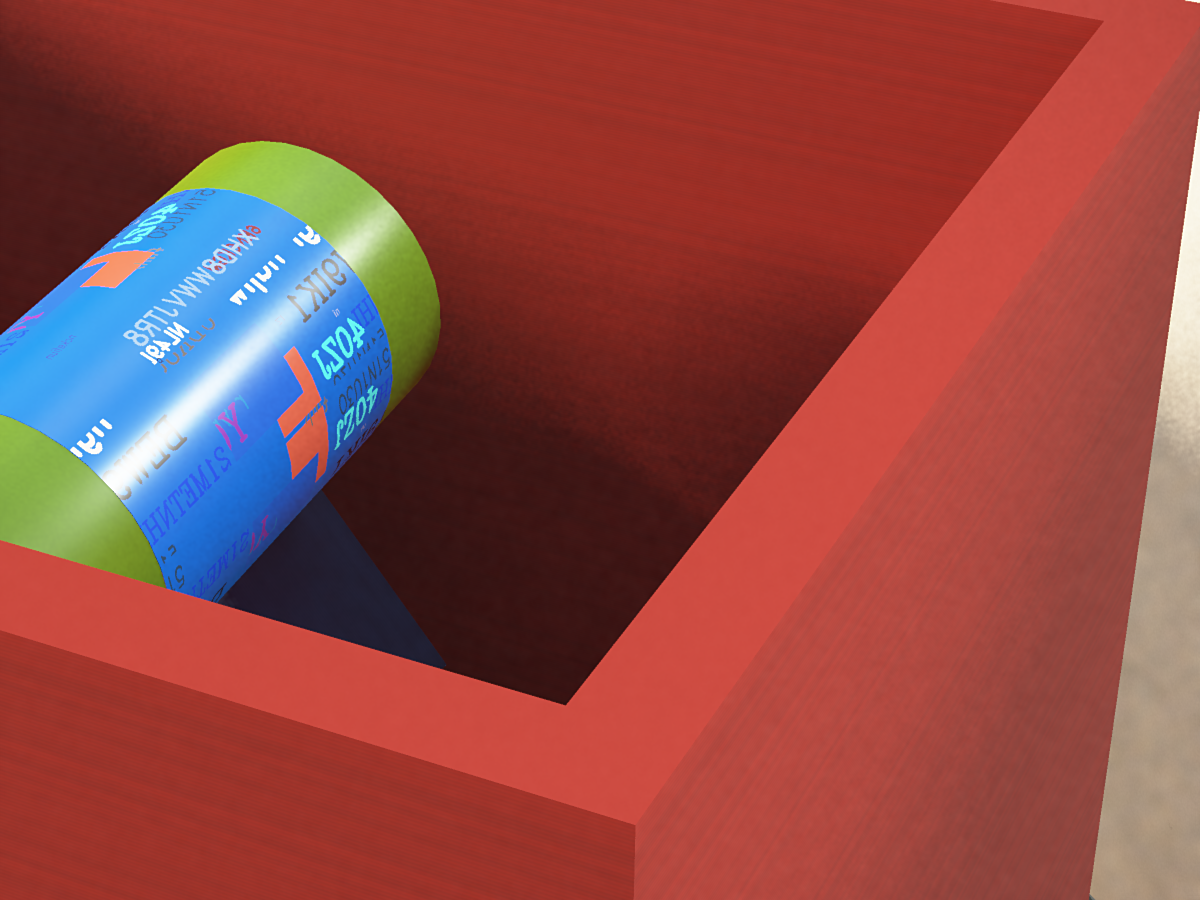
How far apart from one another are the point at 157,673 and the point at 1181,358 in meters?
0.739

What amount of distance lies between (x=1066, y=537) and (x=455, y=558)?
13.8 centimetres

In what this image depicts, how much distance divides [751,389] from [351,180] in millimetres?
78

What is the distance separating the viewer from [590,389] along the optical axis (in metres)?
0.450

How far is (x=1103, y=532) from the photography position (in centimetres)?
40.3

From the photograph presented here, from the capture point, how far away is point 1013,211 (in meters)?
0.330

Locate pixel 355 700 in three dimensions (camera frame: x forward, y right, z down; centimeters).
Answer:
(24.5, -2.2, 2.3)

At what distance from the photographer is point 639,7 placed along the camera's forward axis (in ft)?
1.350

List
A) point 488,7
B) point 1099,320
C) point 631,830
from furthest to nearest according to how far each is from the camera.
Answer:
point 488,7
point 1099,320
point 631,830

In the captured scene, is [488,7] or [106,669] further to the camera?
[488,7]

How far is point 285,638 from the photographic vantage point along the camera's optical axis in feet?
0.831

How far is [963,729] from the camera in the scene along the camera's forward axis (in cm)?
34.4

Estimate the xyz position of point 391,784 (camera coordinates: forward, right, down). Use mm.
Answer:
(242, -18, 30)

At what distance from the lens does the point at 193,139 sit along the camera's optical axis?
1.512 feet

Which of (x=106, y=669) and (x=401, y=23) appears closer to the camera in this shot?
(x=106, y=669)

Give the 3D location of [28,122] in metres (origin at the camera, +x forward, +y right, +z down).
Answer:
(0.475, -0.100, -0.057)

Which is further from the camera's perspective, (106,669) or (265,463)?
(265,463)

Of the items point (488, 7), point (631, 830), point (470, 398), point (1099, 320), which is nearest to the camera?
point (631, 830)

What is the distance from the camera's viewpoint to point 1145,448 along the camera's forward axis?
0.419 metres

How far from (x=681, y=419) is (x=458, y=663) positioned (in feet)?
0.248

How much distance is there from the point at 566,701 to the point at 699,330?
0.278 feet

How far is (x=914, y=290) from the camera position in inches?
12.31

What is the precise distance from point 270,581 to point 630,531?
6.7 cm
